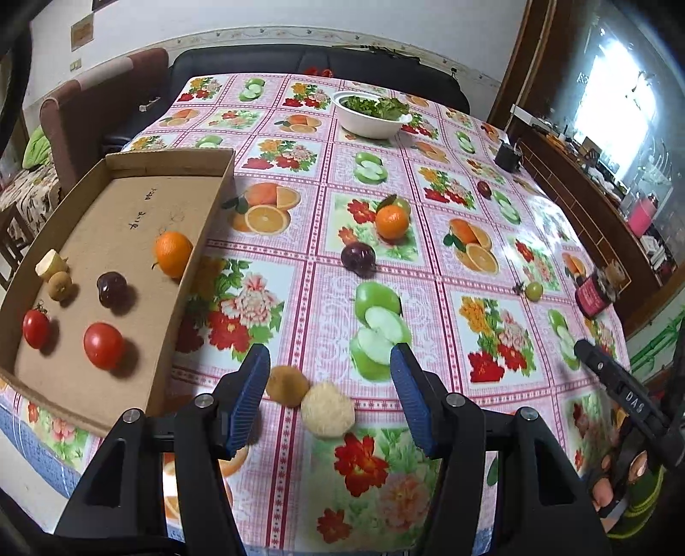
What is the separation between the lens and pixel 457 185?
366 millimetres

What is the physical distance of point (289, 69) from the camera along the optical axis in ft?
3.592

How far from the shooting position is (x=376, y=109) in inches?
15.52

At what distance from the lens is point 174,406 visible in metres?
0.137

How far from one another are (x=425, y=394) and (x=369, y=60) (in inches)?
65.47

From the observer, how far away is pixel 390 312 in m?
0.210

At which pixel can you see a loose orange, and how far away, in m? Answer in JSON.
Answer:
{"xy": [392, 221], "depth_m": 0.243}

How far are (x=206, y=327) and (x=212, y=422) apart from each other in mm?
122

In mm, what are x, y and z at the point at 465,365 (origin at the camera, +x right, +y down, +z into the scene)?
(110, 70, 187)

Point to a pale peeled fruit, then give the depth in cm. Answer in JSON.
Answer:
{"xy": [328, 409], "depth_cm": 12.8}

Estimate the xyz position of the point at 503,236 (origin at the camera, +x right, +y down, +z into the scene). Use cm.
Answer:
(24.5, -6.2, 31.1)

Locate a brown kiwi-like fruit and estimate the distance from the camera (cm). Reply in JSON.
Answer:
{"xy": [287, 383], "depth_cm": 14.4}

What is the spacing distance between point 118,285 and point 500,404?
316mm

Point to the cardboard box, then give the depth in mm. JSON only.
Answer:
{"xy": [158, 314], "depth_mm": 168}

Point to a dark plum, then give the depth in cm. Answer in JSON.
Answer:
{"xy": [111, 288], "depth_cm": 14.8}

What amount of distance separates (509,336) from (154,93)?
6.349 ft

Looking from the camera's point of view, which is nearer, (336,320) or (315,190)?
(336,320)

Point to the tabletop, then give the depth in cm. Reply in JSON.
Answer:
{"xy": [428, 239], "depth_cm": 27.5}

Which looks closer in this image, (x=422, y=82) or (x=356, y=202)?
(x=356, y=202)

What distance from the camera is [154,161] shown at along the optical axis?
25.6 cm

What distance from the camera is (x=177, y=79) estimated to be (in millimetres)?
1019

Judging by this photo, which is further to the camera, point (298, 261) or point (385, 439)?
point (298, 261)

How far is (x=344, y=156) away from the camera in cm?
35.4
